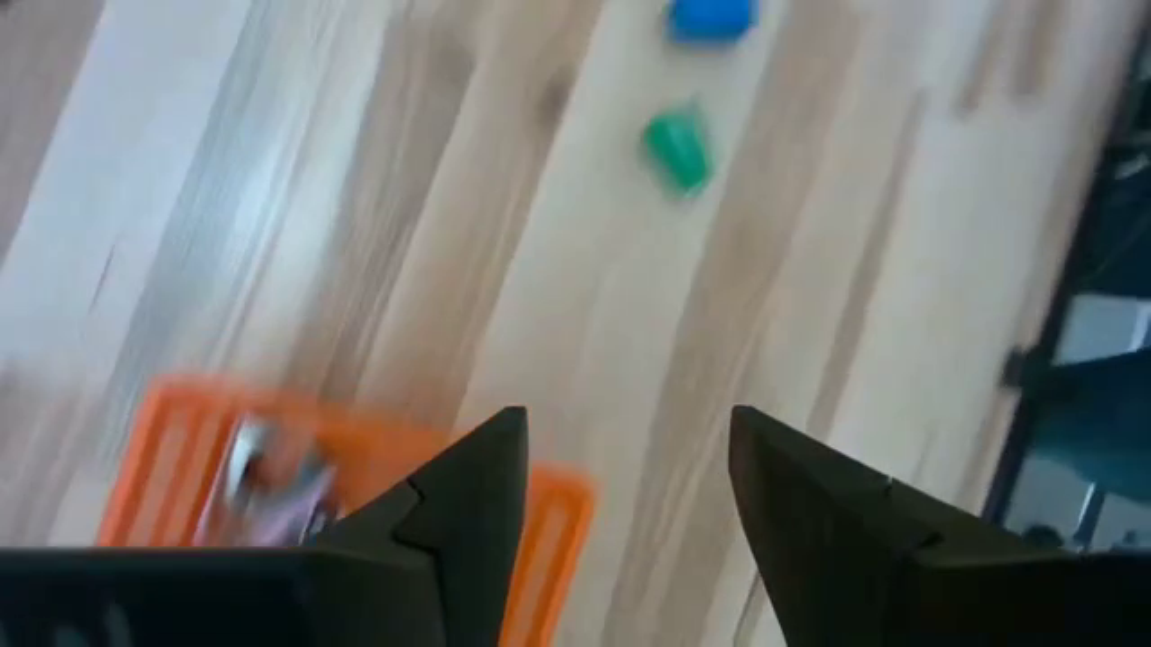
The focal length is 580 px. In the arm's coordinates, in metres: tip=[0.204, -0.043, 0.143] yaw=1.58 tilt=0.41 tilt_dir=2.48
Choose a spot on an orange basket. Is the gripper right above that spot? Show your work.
Orange basket: at (342, 495)
Spot straight below the gripper: (509, 362)
Gap right in the image ~ -0.073 m
Gap up in the image ~ -0.054 m
Image right, in the arm's axes = (cos(yaw), sin(yaw)) = (cos(1.58), sin(1.58)) = (-0.009, 1.000)
Image up, in the arm's axes = (-sin(yaw), cos(yaw)) = (-1.000, -0.009)
Move = gap right * image right + gap up * image up = -0.073 * (-0.009, 1.000) + (-0.054) * (-1.000, -0.009) = (0.055, -0.073) m
New position = tip + move = (0.204, -0.043) + (0.055, -0.073) = (0.259, -0.116) m
Distance to move = sqrt(0.055**2 + (-0.073)**2) = 0.091 m
Lined up (within 0.02 m)? 0.091 >= 0.02, so no
